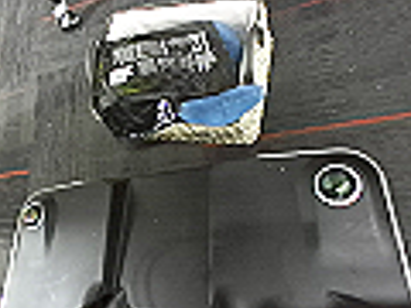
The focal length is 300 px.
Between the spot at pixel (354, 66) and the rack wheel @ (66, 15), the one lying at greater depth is the rack wheel @ (66, 15).
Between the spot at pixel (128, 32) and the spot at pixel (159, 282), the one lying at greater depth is the spot at pixel (128, 32).
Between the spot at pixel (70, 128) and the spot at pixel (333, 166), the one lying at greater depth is the spot at pixel (70, 128).
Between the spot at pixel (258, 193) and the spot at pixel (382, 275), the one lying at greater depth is the spot at pixel (258, 193).
